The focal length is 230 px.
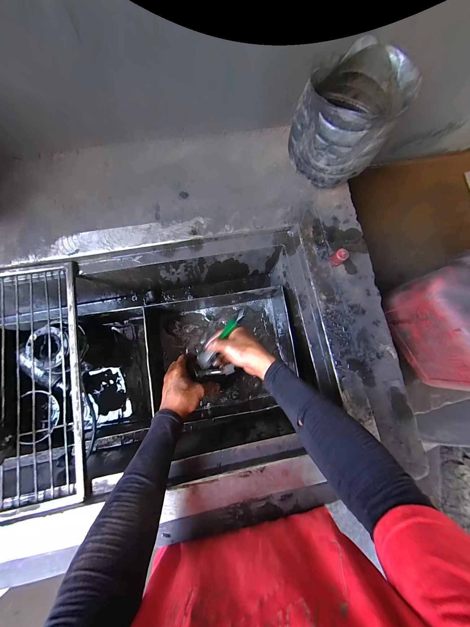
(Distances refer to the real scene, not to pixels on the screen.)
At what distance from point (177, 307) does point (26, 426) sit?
1.248ft

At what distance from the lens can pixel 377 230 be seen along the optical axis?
26.10 inches

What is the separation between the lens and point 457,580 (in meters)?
0.168

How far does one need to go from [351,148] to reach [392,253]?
35.4 cm

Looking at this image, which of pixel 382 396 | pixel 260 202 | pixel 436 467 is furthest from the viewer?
pixel 436 467

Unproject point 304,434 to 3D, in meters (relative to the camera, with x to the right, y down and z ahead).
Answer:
(0.103, 0.180, 0.343)

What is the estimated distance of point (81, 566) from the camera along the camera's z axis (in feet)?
0.808

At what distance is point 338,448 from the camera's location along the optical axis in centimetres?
30.8

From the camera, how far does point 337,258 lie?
447 millimetres

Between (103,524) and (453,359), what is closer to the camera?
(103,524)

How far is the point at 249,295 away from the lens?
2.141 feet

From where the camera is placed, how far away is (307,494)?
0.393m

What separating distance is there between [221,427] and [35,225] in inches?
23.78

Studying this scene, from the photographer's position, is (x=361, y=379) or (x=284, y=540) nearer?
(x=284, y=540)

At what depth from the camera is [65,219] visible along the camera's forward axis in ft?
1.520

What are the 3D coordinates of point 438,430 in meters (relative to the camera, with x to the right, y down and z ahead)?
(0.913, 0.524, 1.033)

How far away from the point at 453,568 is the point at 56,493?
0.534 m

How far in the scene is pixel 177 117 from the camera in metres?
0.497

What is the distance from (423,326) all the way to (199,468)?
51.2 centimetres

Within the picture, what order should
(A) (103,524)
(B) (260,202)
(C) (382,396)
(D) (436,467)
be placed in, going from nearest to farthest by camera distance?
1. (A) (103,524)
2. (C) (382,396)
3. (B) (260,202)
4. (D) (436,467)

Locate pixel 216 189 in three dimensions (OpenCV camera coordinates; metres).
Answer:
(-0.040, -0.263, 0.489)

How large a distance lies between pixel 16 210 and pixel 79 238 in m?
0.131

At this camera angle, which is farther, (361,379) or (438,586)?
(361,379)
